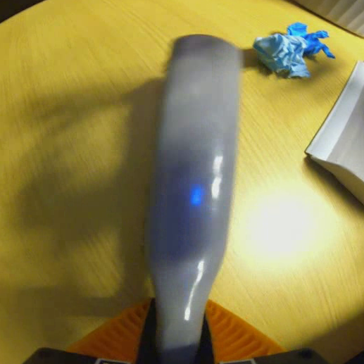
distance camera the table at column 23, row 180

13.6 centimeters

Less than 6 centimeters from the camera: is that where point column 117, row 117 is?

no

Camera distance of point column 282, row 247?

14.1 centimeters

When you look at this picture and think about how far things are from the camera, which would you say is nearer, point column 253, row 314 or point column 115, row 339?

point column 115, row 339

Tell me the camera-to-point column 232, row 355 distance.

6.5 centimeters

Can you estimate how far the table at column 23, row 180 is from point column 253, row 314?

20.4 centimeters

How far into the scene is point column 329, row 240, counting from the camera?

14.4 centimeters

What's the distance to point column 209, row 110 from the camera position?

10.6 centimeters

